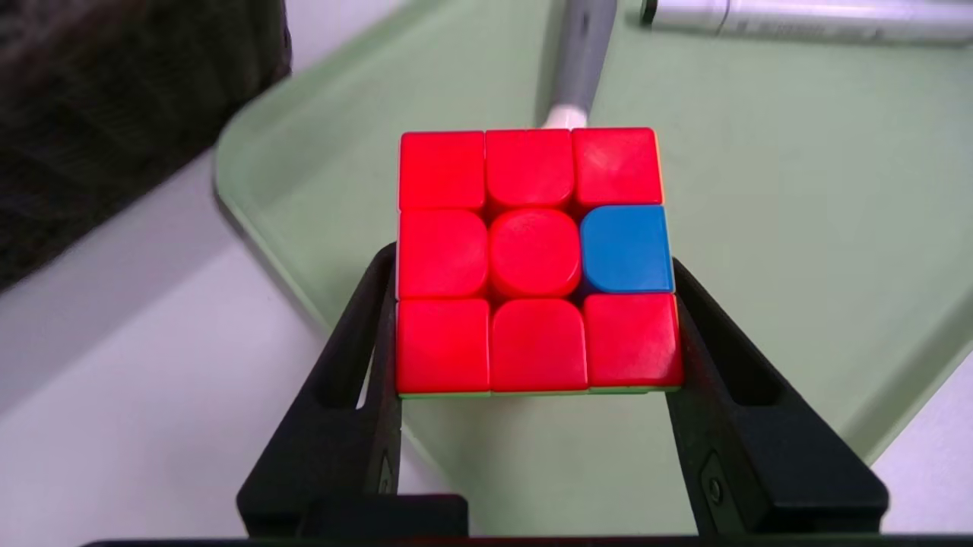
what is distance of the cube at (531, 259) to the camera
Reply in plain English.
The cube at (531, 259) is at a depth of 10.7 centimeters.
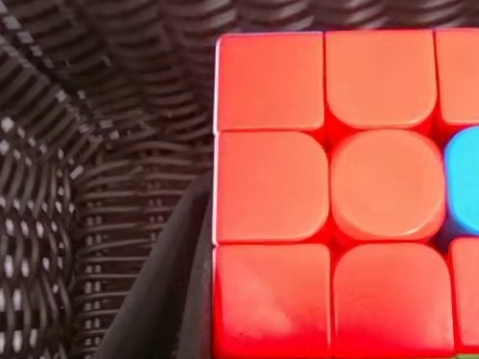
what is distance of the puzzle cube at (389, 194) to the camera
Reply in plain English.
The puzzle cube at (389, 194) is at a depth of 10.7 centimeters.
